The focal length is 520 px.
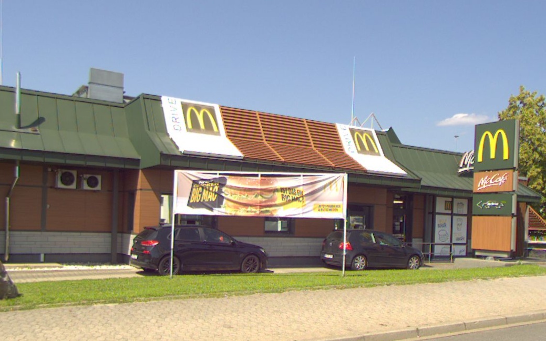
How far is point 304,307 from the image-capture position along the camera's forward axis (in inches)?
319

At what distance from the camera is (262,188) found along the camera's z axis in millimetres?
12170

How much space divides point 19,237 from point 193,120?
6.53 m

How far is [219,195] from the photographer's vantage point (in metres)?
12.2

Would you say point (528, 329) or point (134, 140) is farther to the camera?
point (134, 140)

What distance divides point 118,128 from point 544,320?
45.2 ft

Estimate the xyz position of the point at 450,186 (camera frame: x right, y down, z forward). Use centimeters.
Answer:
(825, 75, 2438)

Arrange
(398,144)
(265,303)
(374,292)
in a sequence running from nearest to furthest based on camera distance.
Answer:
(265,303), (374,292), (398,144)

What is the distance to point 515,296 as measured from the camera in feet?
32.0

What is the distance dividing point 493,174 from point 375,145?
16.1ft

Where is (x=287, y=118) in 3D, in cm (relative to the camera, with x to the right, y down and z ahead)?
(52, -183, 1936)

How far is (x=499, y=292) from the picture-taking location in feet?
32.8

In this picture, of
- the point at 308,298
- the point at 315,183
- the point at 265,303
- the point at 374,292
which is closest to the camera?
the point at 265,303

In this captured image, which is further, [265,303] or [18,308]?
[265,303]

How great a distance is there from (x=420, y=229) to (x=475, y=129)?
26.3 ft

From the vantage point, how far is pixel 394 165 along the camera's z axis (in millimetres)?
20045

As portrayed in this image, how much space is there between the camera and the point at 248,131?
59.1 feet

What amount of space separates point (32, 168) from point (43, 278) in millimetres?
5770

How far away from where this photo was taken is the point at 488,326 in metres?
7.61

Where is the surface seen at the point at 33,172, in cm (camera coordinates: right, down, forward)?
(-763, 7, 1634)

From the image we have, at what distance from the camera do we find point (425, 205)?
25.8 metres

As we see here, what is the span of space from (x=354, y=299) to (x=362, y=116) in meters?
18.1

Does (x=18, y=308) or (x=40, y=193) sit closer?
(x=18, y=308)
